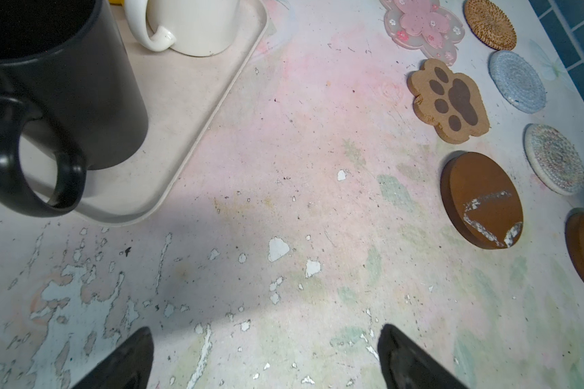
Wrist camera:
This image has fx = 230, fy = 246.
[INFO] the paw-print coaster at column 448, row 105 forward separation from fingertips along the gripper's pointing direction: 25.7 cm
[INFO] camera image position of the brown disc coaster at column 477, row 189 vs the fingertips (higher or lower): Higher
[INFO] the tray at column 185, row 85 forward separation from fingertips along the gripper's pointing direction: 17.1 cm
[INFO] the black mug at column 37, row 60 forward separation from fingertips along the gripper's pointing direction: 4.2 cm
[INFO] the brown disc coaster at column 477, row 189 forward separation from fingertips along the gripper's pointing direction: 18.1 cm
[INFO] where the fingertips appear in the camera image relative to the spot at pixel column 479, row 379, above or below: Above
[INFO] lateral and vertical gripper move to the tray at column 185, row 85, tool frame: Left 7.5 cm, then up 7.8 cm
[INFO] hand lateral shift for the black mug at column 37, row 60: Left 9.0 cm
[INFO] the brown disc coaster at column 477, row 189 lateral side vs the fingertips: Right
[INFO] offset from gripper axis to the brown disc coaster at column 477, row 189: Right 24.8 cm, then down 2.6 cm
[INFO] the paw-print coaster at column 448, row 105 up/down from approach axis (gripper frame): Up 5.2 cm
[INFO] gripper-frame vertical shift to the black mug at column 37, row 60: Up 9.2 cm
